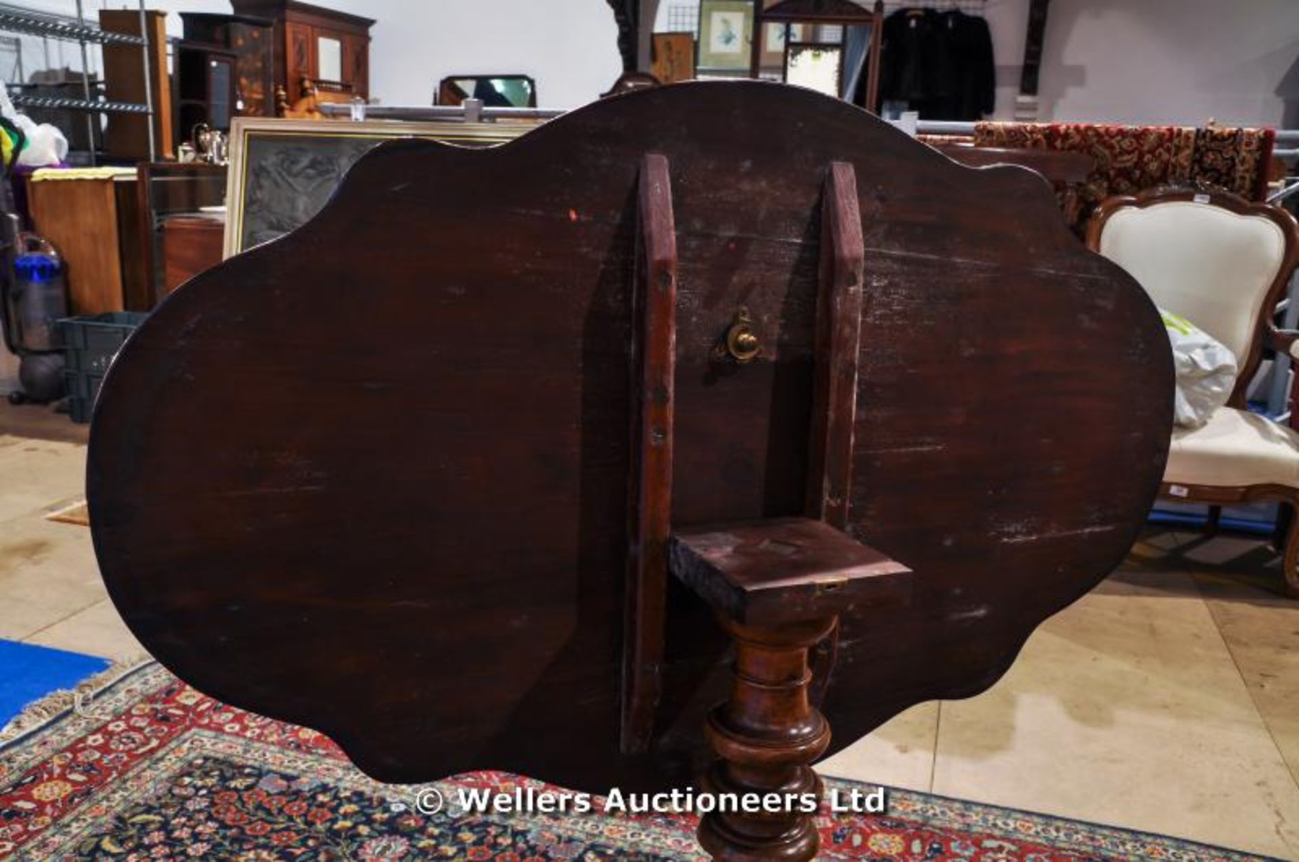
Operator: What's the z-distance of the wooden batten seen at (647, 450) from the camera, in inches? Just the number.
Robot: 71.9
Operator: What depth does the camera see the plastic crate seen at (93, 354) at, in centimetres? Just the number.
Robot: 478.3
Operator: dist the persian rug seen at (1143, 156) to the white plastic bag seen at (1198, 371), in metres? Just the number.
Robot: 0.724
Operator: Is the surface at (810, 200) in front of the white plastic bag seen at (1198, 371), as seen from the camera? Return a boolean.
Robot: True
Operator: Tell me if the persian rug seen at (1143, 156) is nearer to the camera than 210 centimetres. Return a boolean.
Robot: False
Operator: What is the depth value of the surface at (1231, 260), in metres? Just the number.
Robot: 3.957
